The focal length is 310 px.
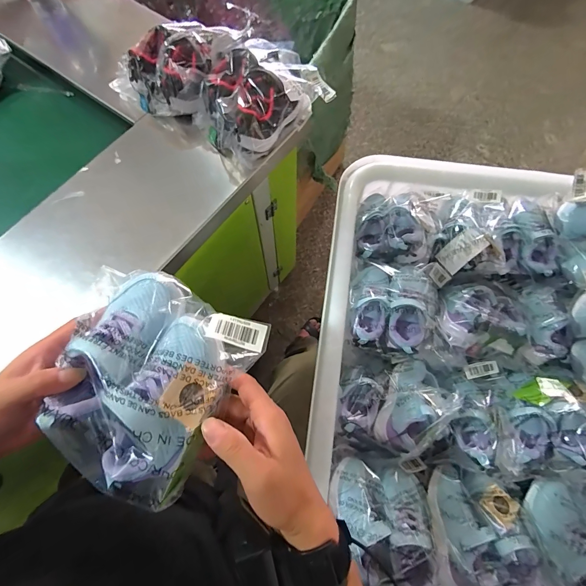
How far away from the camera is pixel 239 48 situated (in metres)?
0.521

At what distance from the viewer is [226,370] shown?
26.7 cm

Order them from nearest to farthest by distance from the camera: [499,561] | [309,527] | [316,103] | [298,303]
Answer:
[309,527] < [499,561] < [316,103] < [298,303]

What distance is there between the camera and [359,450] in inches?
19.63

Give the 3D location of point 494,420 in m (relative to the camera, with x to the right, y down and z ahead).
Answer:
(0.310, 0.196, 0.481)

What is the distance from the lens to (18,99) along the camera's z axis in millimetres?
630

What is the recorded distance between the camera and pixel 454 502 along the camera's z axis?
1.478 feet

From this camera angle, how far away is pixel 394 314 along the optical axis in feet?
1.716

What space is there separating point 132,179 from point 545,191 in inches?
29.58

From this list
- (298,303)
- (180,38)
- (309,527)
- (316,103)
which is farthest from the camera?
(298,303)

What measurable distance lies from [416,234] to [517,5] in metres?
2.242

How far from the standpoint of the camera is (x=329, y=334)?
0.505 meters

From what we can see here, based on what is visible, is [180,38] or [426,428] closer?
[426,428]

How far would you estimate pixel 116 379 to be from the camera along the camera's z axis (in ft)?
0.863

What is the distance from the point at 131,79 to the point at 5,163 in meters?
0.279

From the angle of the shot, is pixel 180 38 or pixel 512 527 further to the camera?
pixel 180 38

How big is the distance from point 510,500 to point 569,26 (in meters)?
2.438

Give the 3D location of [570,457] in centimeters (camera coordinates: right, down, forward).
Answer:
(39.6, 23.4, 44.6)

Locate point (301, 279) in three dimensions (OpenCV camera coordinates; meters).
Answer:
(0.032, -0.053, 1.244)

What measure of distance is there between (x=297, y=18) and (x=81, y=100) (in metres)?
0.688

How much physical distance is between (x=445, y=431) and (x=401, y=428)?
0.269 feet

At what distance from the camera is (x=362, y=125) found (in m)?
1.489
